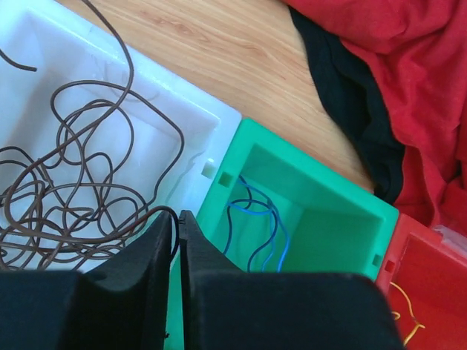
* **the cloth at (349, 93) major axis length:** 6.4 in
